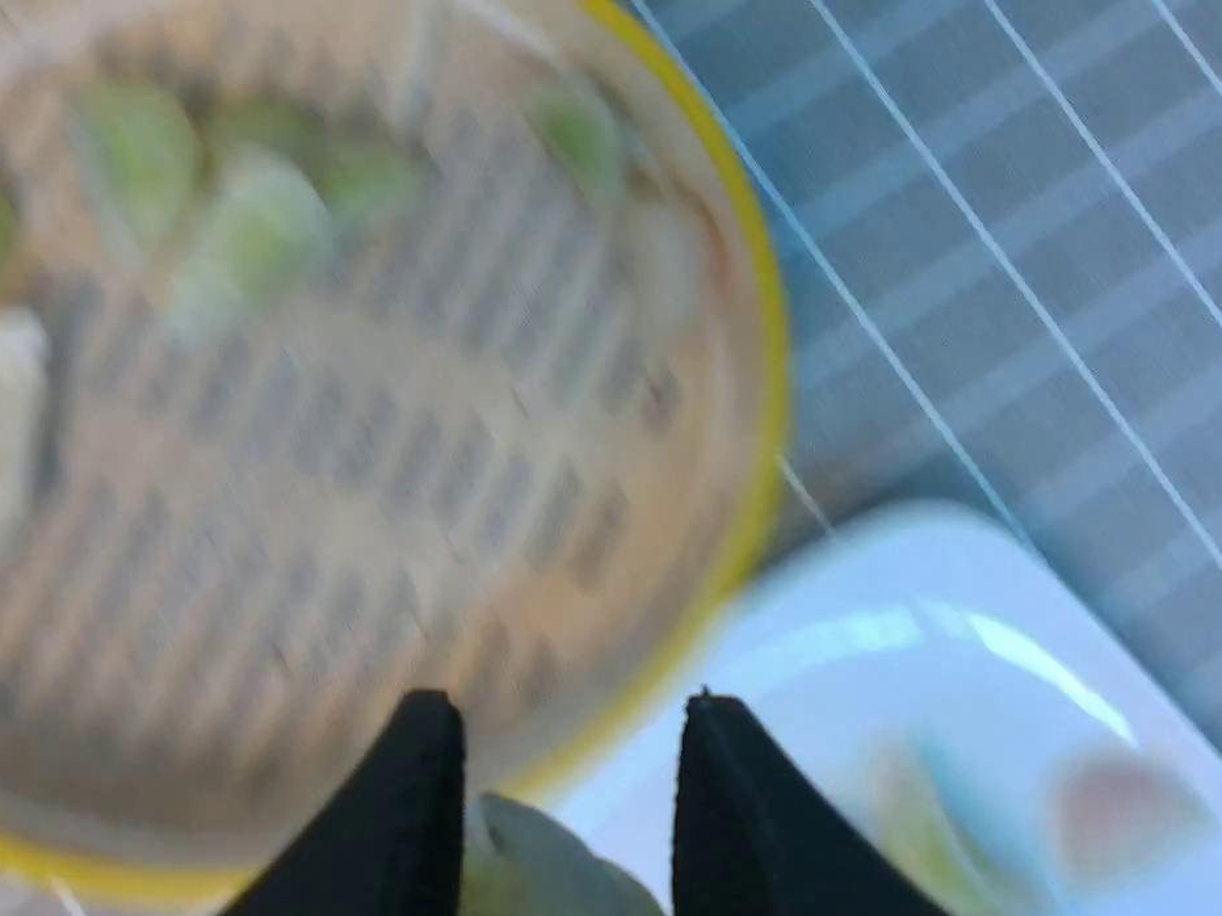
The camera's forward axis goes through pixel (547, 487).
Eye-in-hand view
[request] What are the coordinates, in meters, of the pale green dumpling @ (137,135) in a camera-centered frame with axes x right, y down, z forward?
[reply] (-0.100, -0.086, 0.291)
